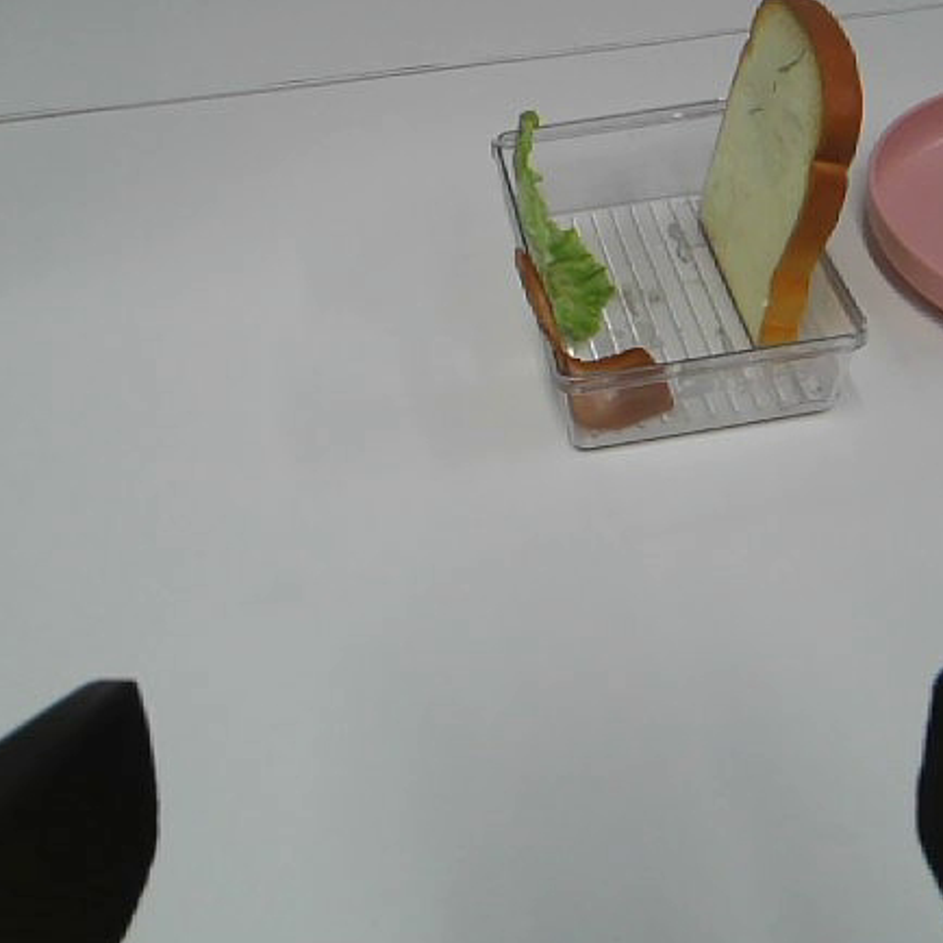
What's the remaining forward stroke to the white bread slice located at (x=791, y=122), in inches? about 14.8in
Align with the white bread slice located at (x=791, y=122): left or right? right
